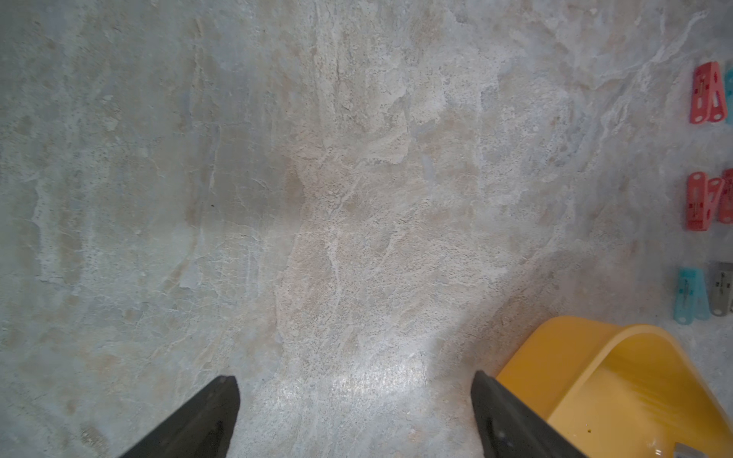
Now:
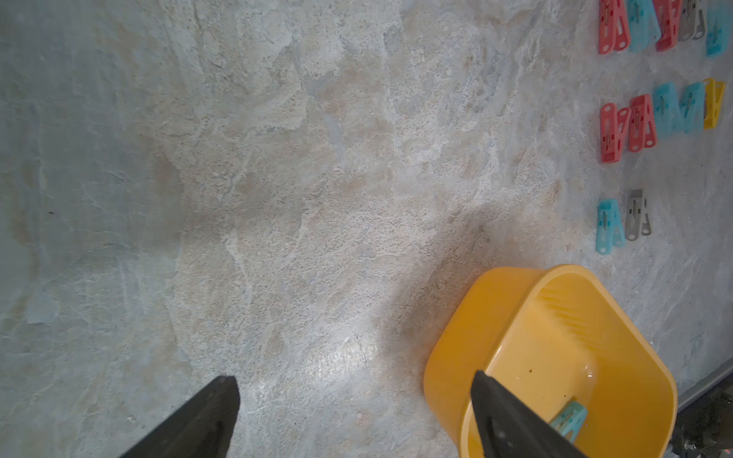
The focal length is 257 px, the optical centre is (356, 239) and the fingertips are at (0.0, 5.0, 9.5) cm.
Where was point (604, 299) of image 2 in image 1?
[686, 367]
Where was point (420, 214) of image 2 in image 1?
[494, 252]
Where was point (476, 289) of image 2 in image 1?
[541, 333]
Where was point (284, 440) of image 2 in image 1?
[344, 436]
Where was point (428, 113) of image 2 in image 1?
[512, 162]
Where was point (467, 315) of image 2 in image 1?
[532, 356]
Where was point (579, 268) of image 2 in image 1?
[661, 331]
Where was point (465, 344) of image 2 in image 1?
[529, 383]
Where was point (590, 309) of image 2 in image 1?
[667, 377]
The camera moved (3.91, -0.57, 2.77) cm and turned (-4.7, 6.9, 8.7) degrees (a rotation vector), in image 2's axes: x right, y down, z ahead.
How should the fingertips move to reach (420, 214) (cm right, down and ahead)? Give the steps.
Same point in image 1: (494, 252)
Lens distortion: small
With the camera's turn undone = (494, 252) rotated by (4.7, -6.9, -8.7) degrees = (456, 213)
Parallax in x = 456 - 420 = 36 px
Pixels from centre = 456 - 356 = 100 px
Depth = (focal length × move right - pixels from centre × move ahead) / parallax = (257 × 3.91 - 100 × 2.77) / 36 = (1004.87 - 277) / 36 = 727.87 / 36 = 20.2 cm
Right of the camera ≈ 5.0 cm
Down from the camera ≈ -1.8 cm
From the fingertips = (right, down, depth) - fingertips = (5.0, -1.8, 20.2) - (0.0, 5.0, 9.5) = (5.0, -6.8, 10.7) cm
Between the fingers? no
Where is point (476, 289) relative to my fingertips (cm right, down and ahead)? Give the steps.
Same point in image 1: (541, 333)
Lens distortion: small
With the camera's turn undone = (541, 333) rotated by (4.7, -6.9, -8.7) degrees = (504, 280)
Parallax in x = 504 - 476 = 28 px
Pixels from centre = 504 - 356 = 148 px
Depth = (focal length × move right - pixels from centre × move ahead) / parallax = (257 × 3.91 - 148 × 2.77) / 28 = (1004.87 - 409.96) / 28 = 594.91 / 28 = 21.2 cm
Right of the camera ≈ 9.9 cm
Down from the camera ≈ 3.9 cm
From the fingertips = (right, down, depth) - fingertips = (9.9, 3.9, 21.2) - (0.0, 5.0, 9.5) = (9.9, -1.1, 11.7) cm
Between the fingers? no
